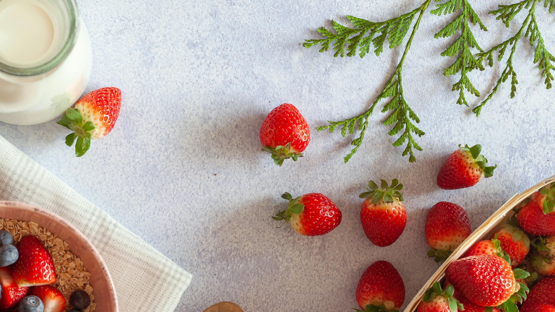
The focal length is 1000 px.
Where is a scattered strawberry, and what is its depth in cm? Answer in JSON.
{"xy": [483, 279], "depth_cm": 58.1}
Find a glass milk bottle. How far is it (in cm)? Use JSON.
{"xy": [23, 47], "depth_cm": 54.9}
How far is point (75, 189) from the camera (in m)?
0.622
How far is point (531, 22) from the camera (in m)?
0.647
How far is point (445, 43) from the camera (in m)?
0.646
